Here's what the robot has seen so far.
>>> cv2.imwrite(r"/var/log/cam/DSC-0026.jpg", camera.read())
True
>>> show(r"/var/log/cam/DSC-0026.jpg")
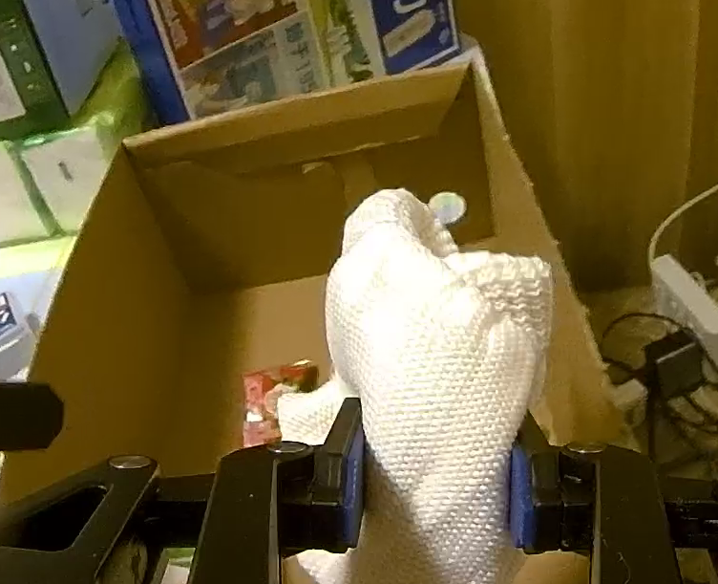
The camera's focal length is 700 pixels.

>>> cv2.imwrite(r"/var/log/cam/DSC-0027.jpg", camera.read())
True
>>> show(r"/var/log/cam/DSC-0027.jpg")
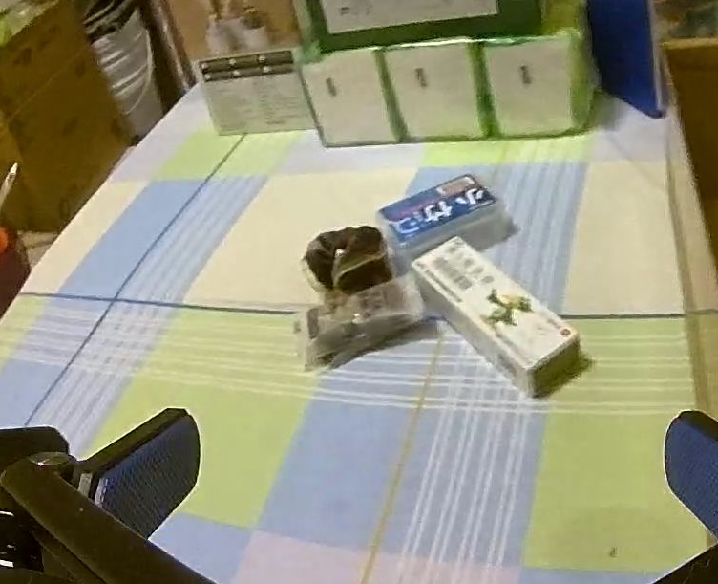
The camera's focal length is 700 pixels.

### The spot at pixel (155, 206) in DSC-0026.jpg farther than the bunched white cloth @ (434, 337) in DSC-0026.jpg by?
about 12.2 inches

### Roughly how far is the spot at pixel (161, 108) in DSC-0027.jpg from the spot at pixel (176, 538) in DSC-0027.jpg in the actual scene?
about 64.8 inches

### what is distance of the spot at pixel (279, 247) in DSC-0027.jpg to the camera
about 23.2 inches

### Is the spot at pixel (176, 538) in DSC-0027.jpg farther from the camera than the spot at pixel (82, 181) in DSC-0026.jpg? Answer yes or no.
no

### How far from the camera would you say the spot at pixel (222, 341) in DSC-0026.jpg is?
about 17.8 inches

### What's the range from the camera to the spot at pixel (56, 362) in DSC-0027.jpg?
about 21.7 inches

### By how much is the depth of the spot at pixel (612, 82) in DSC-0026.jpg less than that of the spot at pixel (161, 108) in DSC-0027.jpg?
43.4 inches

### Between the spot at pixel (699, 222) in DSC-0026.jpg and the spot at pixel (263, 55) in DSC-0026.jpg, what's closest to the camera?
the spot at pixel (263, 55) in DSC-0026.jpg

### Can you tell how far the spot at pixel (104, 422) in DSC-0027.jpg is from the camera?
about 19.0 inches

